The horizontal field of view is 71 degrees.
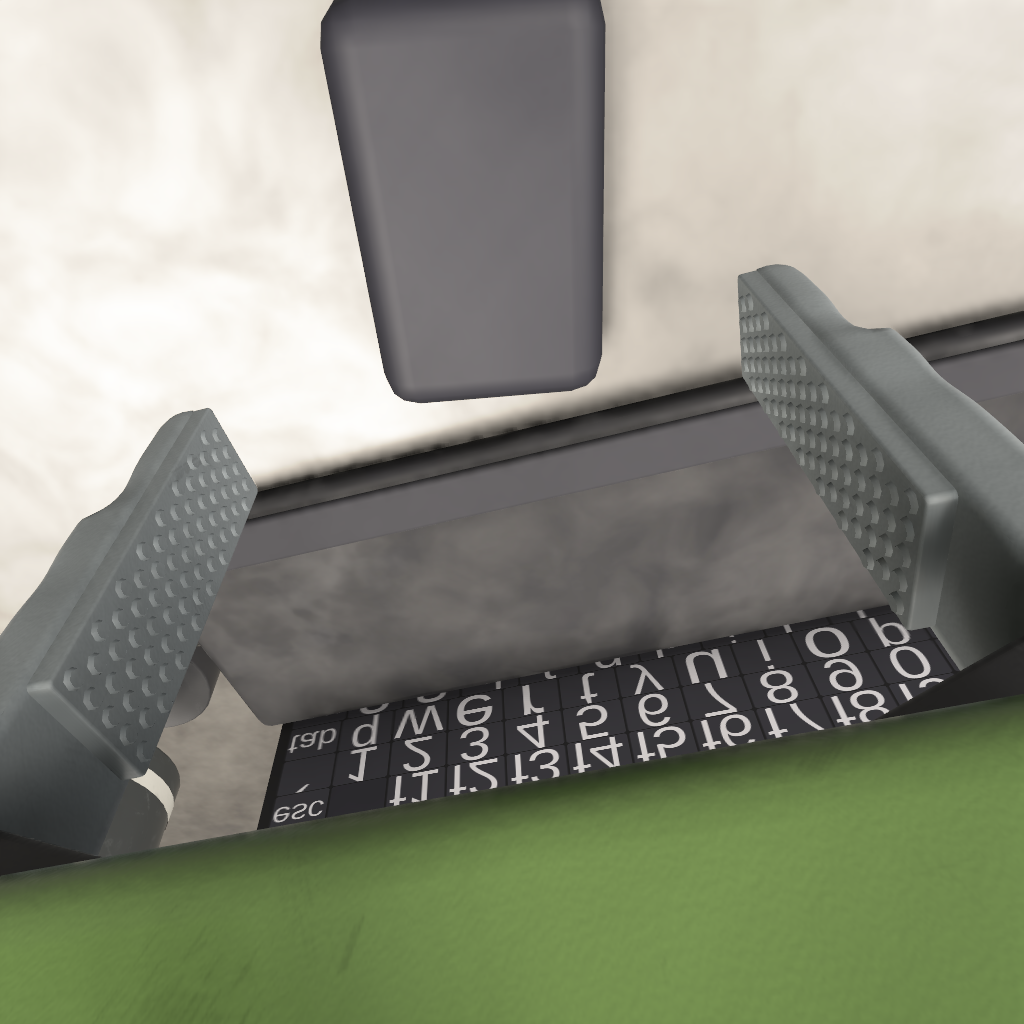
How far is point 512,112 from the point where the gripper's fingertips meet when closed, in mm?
131

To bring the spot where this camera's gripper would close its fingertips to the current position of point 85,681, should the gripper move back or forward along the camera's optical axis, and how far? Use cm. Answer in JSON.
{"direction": "back", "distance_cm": 4.9}

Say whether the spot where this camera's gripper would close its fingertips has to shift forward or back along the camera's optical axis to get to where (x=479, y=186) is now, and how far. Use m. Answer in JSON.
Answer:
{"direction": "forward", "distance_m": 0.095}

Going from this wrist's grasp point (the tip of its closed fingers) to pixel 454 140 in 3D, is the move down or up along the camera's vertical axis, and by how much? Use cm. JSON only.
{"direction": "up", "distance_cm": 9.5}

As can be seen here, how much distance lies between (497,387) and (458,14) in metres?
0.123

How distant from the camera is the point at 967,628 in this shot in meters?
0.081

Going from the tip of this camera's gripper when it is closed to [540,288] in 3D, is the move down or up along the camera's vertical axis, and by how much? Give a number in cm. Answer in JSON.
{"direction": "up", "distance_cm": 5.8}

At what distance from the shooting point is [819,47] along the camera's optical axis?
243 mm

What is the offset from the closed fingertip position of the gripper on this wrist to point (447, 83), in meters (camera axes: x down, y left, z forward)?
(-0.108, 0.013, 0.076)

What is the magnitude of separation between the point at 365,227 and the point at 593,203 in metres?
0.080

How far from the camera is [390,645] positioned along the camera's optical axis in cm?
38.9

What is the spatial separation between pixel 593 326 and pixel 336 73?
0.120m

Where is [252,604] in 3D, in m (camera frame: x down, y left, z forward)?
(0.047, 0.133, 0.366)

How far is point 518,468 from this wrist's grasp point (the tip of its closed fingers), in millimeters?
171

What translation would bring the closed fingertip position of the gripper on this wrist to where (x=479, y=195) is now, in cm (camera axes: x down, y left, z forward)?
(-8.2, 0.4, 9.6)

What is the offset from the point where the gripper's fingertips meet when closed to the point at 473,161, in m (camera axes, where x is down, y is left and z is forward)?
(-0.091, 0.006, 0.090)

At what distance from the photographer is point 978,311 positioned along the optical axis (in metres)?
0.304

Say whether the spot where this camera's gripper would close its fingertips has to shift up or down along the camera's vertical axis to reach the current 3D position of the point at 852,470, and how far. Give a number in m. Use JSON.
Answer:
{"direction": "down", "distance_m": 0.019}

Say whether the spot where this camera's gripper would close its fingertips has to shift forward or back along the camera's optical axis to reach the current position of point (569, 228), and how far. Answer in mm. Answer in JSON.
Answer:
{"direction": "forward", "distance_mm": 104}

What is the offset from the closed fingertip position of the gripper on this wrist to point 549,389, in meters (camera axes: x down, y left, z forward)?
(-0.026, -0.022, 0.146)
